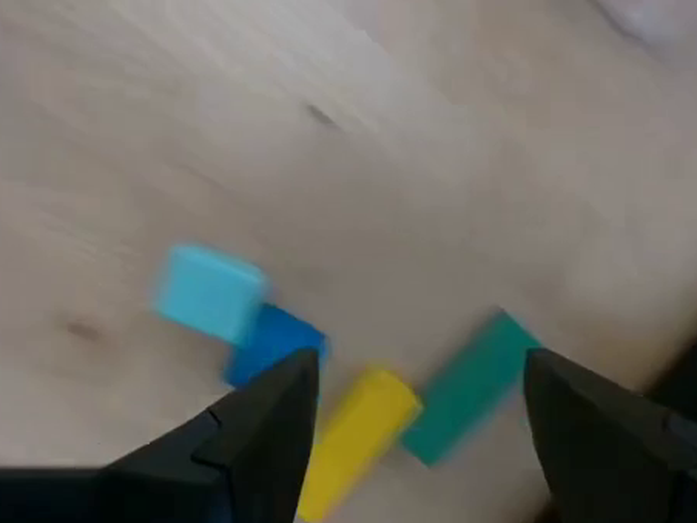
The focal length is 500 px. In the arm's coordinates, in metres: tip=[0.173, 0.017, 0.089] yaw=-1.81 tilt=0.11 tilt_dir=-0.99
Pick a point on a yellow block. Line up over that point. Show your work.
Yellow block: at (347, 435)
Going straight down, the gripper lands at: (383, 257)
Offset right in the picture: about -0.016 m
Offset up in the picture: about -0.076 m
Picture right, in the arm's axes = (cos(yaw), sin(yaw)) = (cos(-1.81), sin(-1.81)) = (-0.237, -0.972)
Picture up, in the arm's axes = (-sin(yaw), cos(yaw)) = (0.972, -0.237)
Move = offset right * picture right + offset up * picture up = -0.016 * (-0.237, -0.972) + (-0.076) * (0.972, -0.237) = (-0.070, 0.034) m
Target = tip + move = (0.173, 0.017) + (-0.070, 0.034) = (0.103, 0.051) m
Distance to move = sqrt((-0.070)^2 + 0.034^2) = 0.078 m
Lined up already (within 0.02 m)? 0.078 >= 0.02, so no
